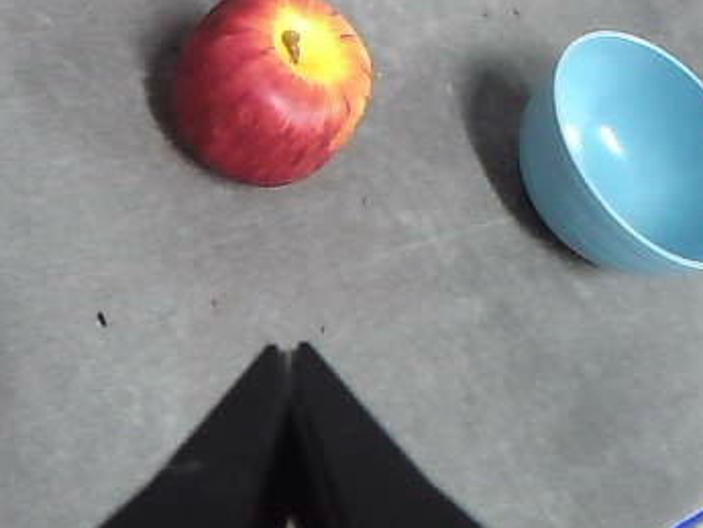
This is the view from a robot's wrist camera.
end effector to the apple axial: 20.9 cm
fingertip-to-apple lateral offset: Left 0.7 cm
